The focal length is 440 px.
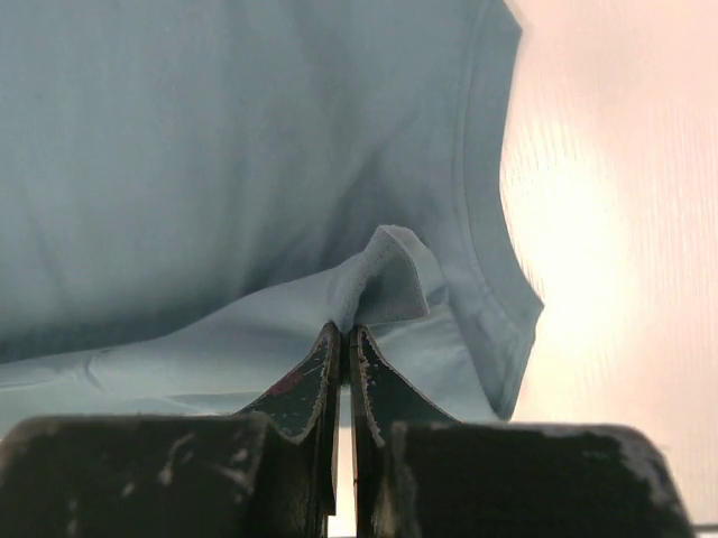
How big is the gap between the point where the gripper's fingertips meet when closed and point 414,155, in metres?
0.149

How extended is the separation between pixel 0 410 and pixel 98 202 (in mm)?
181

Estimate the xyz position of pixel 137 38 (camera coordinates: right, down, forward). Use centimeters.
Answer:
(-14.2, -15.0, 27.8)

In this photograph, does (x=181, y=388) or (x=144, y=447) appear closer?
(x=144, y=447)

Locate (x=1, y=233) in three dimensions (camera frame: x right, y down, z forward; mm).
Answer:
(-276, -30, 335)

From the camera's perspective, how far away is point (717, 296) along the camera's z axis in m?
0.250

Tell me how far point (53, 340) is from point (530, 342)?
362 millimetres

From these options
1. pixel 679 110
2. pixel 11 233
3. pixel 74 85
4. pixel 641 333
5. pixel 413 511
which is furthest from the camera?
pixel 11 233

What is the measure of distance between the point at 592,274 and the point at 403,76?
16.1cm

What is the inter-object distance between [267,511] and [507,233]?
0.831ft

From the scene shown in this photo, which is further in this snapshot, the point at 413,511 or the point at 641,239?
the point at 641,239

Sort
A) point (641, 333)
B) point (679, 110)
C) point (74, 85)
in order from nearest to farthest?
1. point (679, 110)
2. point (641, 333)
3. point (74, 85)

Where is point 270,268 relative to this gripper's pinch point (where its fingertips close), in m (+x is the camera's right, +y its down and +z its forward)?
(-0.056, -0.023, 0.149)

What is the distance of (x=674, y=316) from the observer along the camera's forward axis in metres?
0.256

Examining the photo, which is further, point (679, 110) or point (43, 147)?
point (43, 147)

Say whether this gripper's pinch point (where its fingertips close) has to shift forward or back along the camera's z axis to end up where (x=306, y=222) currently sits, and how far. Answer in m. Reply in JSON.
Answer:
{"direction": "forward", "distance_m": 0.137}

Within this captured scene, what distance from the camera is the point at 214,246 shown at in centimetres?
30.3

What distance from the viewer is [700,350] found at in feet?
0.848

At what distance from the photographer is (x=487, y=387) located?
0.938ft

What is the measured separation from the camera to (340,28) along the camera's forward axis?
0.829 ft

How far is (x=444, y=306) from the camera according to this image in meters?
0.273

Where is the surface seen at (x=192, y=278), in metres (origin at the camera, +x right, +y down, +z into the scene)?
(-0.119, 0.004, 0.313)

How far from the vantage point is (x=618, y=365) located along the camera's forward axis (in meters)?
0.270

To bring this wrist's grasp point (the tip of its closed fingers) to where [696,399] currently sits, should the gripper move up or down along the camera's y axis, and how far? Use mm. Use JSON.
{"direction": "down", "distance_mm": 57}

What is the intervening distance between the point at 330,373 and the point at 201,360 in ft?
0.645

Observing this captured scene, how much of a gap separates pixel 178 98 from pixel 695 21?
0.962ft

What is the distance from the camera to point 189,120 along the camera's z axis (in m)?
0.284
